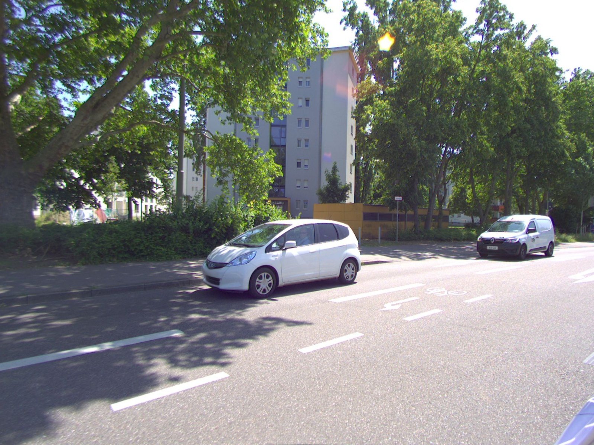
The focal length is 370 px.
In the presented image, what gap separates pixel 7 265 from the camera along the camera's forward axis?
948 centimetres

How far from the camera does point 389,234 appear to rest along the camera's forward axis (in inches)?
916

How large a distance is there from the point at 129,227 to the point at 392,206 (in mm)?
16492

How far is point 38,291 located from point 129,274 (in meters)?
2.06

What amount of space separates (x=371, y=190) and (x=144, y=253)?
198 feet

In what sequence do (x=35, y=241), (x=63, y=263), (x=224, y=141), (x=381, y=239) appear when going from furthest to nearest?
1. (x=381, y=239)
2. (x=224, y=141)
3. (x=35, y=241)
4. (x=63, y=263)

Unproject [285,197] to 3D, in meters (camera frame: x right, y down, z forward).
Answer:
(-1.45, -3.11, 46.61)

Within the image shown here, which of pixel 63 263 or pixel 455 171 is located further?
pixel 455 171

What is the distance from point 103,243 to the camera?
1055 centimetres

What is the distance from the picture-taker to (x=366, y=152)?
21.9 m

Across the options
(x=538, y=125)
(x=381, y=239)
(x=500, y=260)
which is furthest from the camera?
(x=538, y=125)

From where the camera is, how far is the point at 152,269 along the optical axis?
32.1 feet

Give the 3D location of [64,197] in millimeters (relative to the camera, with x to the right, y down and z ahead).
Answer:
(-18858, -1972, 30371)

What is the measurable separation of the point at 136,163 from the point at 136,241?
943 inches

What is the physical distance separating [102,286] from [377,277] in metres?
6.41

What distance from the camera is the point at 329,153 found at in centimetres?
4888

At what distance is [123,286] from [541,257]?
15620 mm

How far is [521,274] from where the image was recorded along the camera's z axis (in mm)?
10243

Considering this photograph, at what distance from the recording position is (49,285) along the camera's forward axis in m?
7.51

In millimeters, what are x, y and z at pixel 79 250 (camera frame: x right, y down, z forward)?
(-5952, 728, 10249)

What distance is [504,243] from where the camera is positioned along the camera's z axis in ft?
47.1

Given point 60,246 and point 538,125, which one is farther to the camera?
point 538,125
